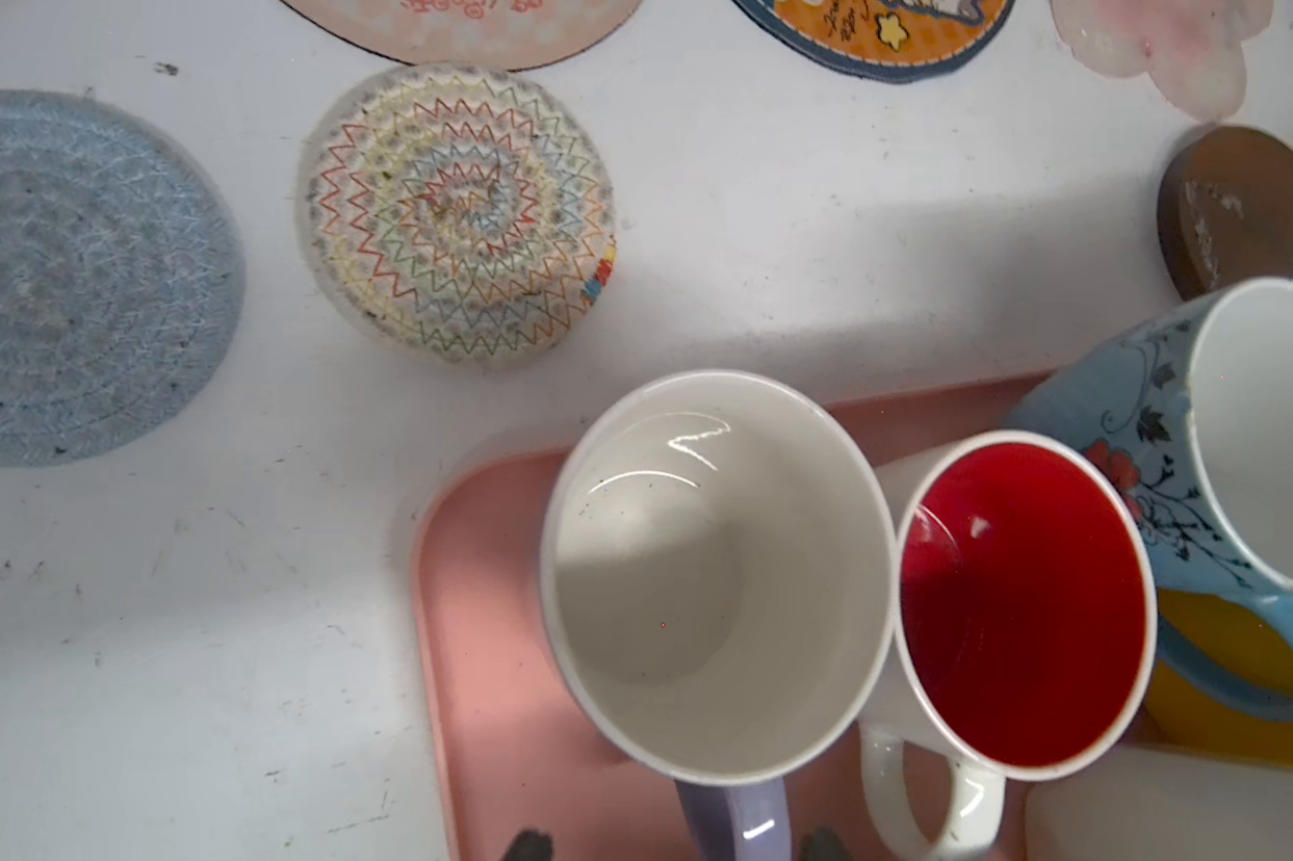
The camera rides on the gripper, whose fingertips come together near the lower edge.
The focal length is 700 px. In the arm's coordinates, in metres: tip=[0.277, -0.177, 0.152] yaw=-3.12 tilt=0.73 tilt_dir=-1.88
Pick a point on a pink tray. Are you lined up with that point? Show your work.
Pink tray: pixel (533, 767)
Where the gripper would land if it went straight down: (548, 723)
Gap right in the image ≈ -0.004 m
Gap up in the image ≈ -0.013 m
Image right, in the arm's axes = (cos(yaw), sin(yaw)) = (cos(-3.12), sin(-3.12)) = (-1.000, -0.022)
Image up, in the arm's axes = (-sin(yaw), cos(yaw)) = (0.022, -1.000)
Move = gap right × image right + gap up × image up = -0.004 × (-1.000, -0.022) + (-0.013) × (0.022, -1.000) = (0.004, 0.013) m
Goal = tip + move = (0.277, -0.177) + (0.004, 0.013) = (0.281, -0.164) m
Length of the move = √(0.004² + 0.013²) = 0.014 m
Lined up (within 0.02 m)? 0.014 < 0.02, so yes
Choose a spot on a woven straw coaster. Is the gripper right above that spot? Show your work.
Woven straw coaster: pixel (457, 212)
Where the gripper would land if it went straight down: (548, 723)
Gap right in the image ≈ -0.038 m
Gap up in the image ≈ 0.161 m
Image right, in the arm's axes = (cos(yaw), sin(yaw)) = (cos(-3.12), sin(-3.12)) = (-1.000, -0.022)
Image up, in the arm's axes = (-sin(yaw), cos(yaw)) = (0.022, -1.000)
Move = gap right × image right + gap up × image up = -0.038 × (-1.000, -0.022) + 0.161 × (0.022, -1.000) = (0.042, -0.160) m
Goal = tip + move = (0.277, -0.177) + (0.042, -0.160) = (0.319, -0.337) m
Length of the move = √(0.042² + (-0.160)²) = 0.165 m
Lined up (within 0.02 m)? 0.165 ≥ 0.02, so no
